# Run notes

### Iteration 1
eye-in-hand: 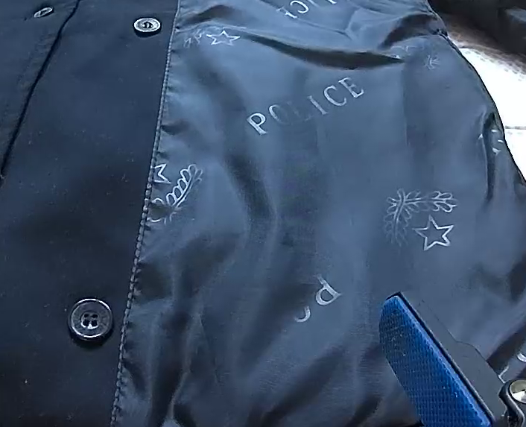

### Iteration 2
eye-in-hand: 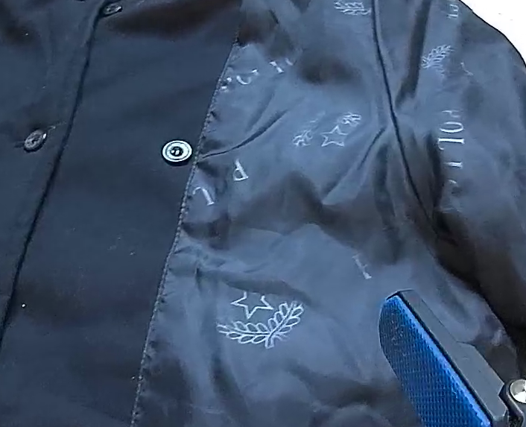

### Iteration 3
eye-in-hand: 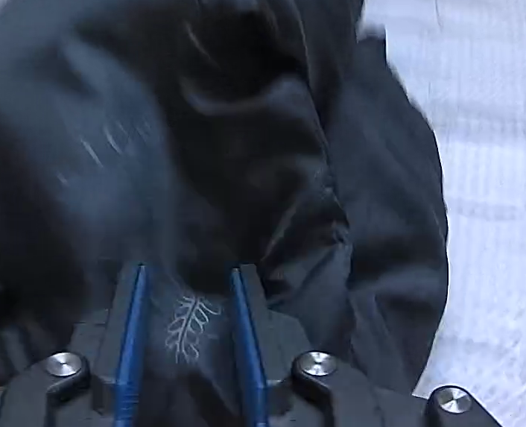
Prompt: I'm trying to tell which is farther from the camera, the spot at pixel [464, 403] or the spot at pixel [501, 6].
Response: spot at pixel [501, 6]

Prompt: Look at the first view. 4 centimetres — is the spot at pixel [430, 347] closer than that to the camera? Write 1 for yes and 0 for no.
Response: 0

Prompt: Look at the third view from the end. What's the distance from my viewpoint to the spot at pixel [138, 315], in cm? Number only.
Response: 13.2

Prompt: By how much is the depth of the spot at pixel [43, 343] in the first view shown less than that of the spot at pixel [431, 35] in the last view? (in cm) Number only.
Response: 13.3

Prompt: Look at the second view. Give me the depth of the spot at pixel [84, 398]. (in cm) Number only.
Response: 15.6

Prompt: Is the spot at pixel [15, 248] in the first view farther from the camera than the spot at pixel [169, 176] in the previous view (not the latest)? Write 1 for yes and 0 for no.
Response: 0

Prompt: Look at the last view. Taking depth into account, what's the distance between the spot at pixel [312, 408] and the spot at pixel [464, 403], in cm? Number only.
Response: 2.8

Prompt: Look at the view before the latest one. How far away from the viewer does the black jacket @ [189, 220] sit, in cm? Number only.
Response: 20.0

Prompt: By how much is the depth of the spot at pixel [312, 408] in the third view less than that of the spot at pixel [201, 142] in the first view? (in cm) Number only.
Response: 9.7

